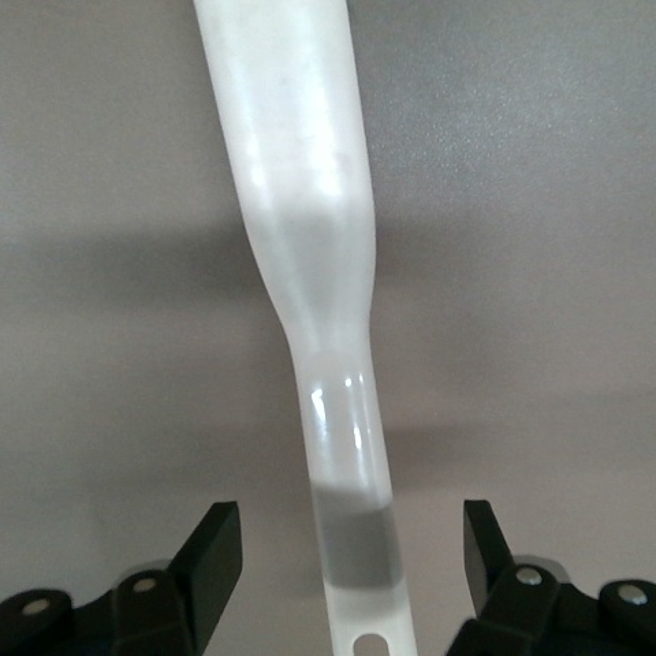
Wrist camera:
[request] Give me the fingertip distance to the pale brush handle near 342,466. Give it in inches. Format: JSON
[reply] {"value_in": 0.9}
